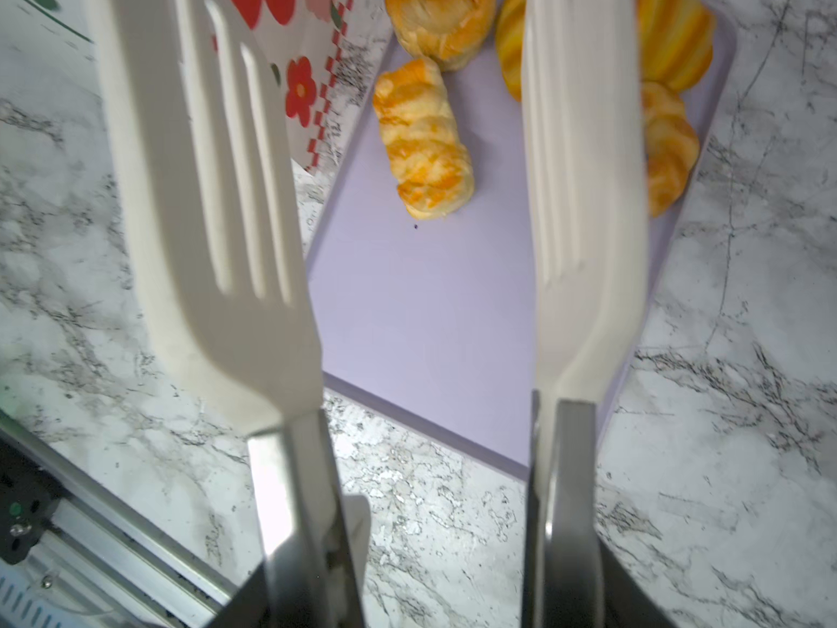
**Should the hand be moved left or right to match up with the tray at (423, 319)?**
left

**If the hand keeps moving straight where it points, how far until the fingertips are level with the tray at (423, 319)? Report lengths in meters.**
0.201

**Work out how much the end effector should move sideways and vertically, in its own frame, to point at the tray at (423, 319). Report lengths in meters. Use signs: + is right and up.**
[-0.020, -0.064]

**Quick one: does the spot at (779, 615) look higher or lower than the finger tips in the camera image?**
lower

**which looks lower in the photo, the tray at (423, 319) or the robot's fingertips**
the robot's fingertips

